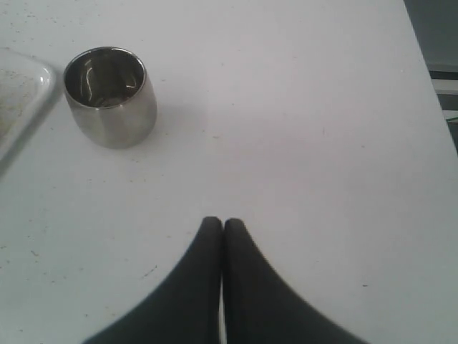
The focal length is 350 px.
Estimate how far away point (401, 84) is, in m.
0.451
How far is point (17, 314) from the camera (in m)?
0.298
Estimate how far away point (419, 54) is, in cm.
48.3
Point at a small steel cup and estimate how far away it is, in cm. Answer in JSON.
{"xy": [109, 87], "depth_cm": 38.5}
